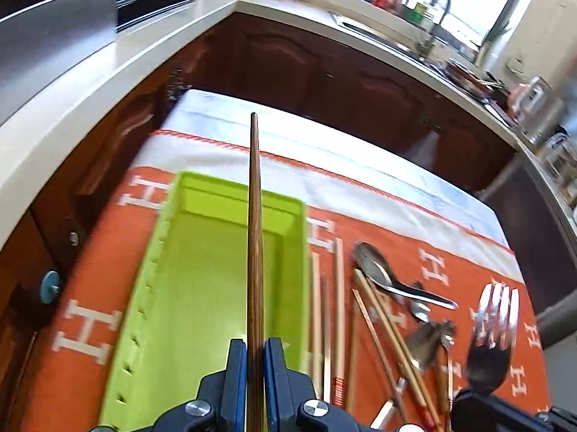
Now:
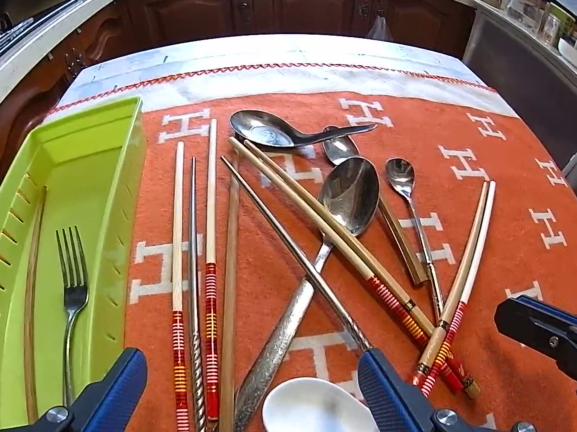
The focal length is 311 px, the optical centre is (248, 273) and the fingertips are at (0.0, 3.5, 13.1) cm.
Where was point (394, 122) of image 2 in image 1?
[449, 281]
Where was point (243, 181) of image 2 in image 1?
[364, 314]
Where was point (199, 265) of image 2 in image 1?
[331, 377]
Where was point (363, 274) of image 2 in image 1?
[419, 402]
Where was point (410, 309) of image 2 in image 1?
[438, 428]
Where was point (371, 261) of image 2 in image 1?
[426, 395]
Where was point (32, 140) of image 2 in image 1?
[179, 183]
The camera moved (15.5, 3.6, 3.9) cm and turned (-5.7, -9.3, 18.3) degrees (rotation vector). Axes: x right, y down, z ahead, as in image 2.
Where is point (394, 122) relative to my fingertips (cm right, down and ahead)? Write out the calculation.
Match in image 1: (449, 281)
Lens distortion: too large to triangulate
Estimated depth ≈ 25.3 cm
Right of the camera ≈ 14.2 cm
Down from the camera ≈ -14.8 cm
From the fingertips = (right, down, depth) − fingertips = (14.2, -14.8, 25.3) − (0.0, 3.5, 13.1) = (14.2, -18.3, 12.2) cm
Would the fingertips close on that exact spot? no
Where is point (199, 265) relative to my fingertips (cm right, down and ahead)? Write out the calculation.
Match in image 1: (331, 377)
Lens distortion: small
Corrected for the turn = (331, 377) rotated by (5.7, 9.3, -18.3) degrees = (410, 309)
Parallax in x = 410 − 199 = 211 px
Pixels from centre = 410 − 248 = 162 px
Depth = (focal length × move right − pixels from centre × move ahead) ÷ parallax = (311 × 15.5 − 162 × 3.9) ÷ 211 = (4820.5 − 631.8) ÷ 211 = 4188.7 ÷ 211 = 19.9 cm
Right of the camera = (x − centre x) × depth ÷ focal length = (199 − 248) × 19.9 ÷ 311 = -3.1 cm
Down from the camera = (y − centre y) × depth ÷ focal length = (265 − 273) × 19.9 ÷ 311 = -0.5 cm
From the fingertips = (right, down, depth) − fingertips = (-3.1, -0.5, 19.9) − (0.0, 3.5, 13.1) = (-3.1, -4.0, 6.8) cm
Would the fingertips close on that exact spot? no
